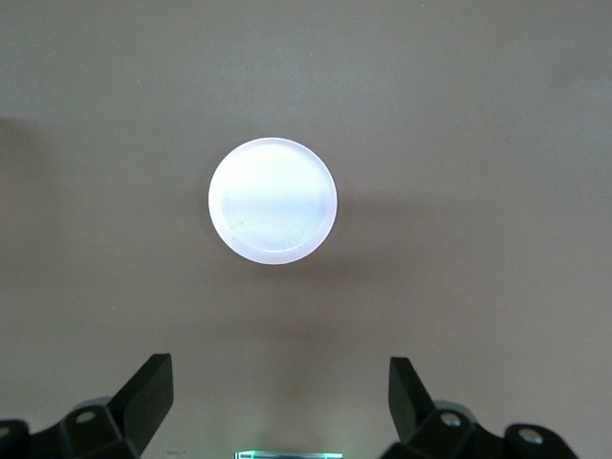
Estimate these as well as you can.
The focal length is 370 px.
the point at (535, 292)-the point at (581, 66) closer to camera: the point at (581, 66)
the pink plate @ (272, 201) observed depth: 0.544 m
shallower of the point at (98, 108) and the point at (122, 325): the point at (98, 108)
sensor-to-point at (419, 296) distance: 0.589 m
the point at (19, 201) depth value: 0.546 m
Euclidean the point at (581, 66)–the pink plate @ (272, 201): 0.471 m
